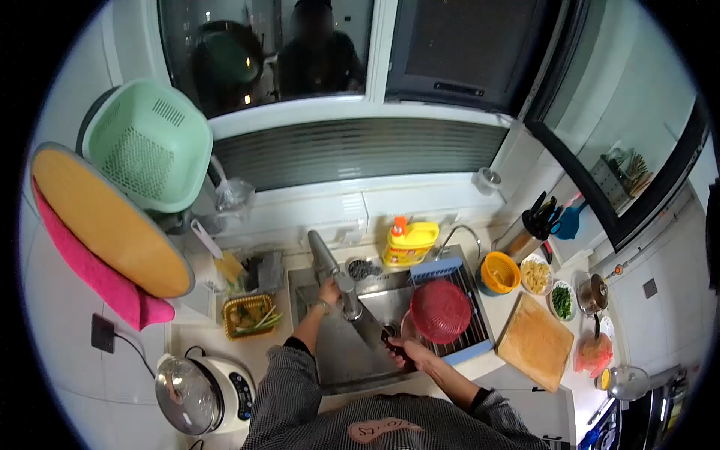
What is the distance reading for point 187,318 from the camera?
573mm

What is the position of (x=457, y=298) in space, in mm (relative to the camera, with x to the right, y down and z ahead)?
(296, 217, 754)

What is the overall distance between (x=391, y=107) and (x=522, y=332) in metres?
0.887

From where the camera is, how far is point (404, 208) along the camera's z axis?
0.795 m

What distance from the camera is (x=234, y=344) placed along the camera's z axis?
592mm

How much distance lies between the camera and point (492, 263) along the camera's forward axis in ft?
2.510

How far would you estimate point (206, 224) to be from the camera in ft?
1.777

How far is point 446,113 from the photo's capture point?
595 mm

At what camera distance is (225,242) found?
2.314 ft

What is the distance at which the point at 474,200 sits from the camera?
2.806 ft

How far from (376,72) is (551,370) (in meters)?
1.176

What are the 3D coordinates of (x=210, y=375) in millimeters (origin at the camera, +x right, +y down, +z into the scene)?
(-461, 395, 444)

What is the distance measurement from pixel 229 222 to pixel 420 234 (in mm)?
649

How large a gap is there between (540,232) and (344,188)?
72.1 cm

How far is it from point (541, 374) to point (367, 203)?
0.946 m

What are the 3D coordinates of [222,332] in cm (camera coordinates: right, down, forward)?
(-49.8, 31.6, 60.0)

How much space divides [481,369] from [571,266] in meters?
0.739

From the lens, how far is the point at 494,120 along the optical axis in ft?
2.079
